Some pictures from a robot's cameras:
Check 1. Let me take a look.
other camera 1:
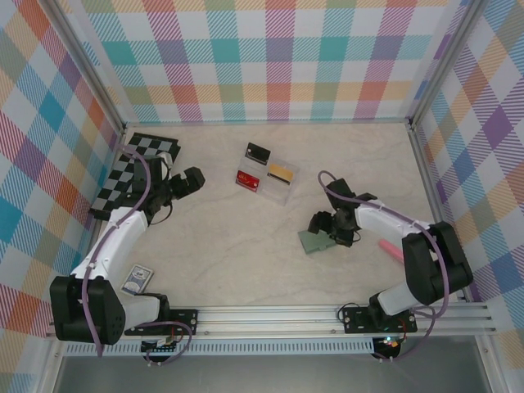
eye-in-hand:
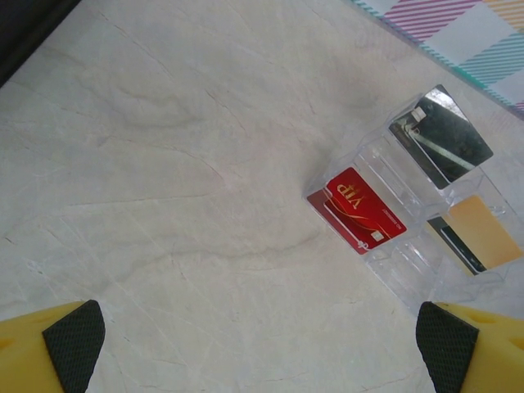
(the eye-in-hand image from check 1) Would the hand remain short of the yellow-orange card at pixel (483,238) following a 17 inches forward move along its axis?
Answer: No
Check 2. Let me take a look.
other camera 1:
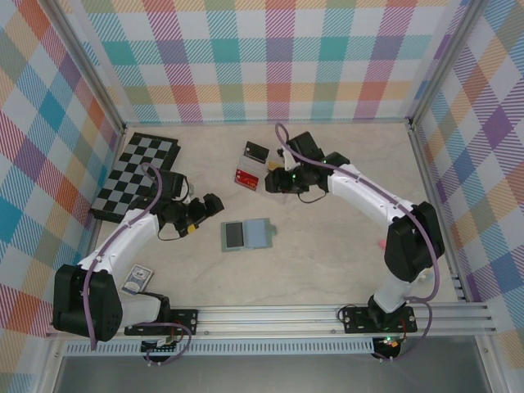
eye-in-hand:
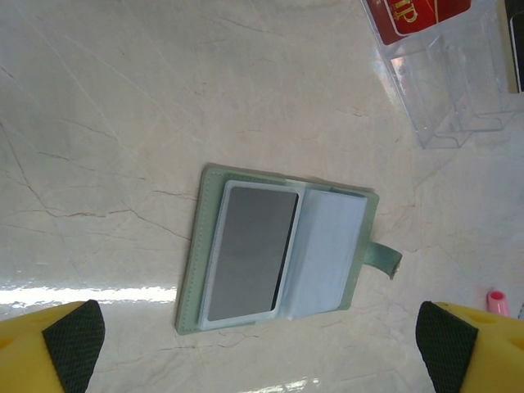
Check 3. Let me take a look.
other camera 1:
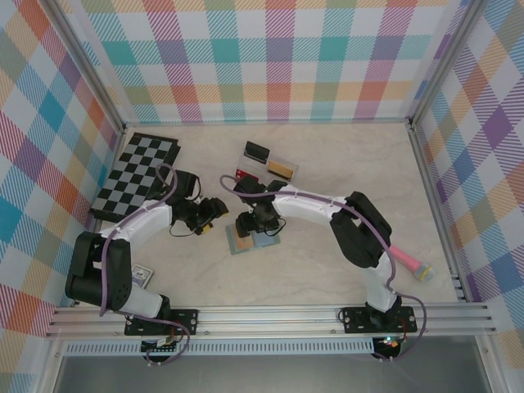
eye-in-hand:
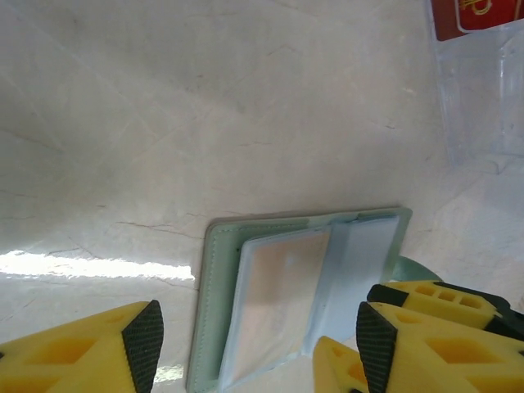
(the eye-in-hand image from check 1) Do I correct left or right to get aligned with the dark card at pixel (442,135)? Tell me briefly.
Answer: Easy: right.
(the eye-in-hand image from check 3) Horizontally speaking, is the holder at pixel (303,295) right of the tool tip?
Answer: Yes
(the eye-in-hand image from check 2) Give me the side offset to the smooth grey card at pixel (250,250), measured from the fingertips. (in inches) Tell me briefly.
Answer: Close to 0.2 inches left.
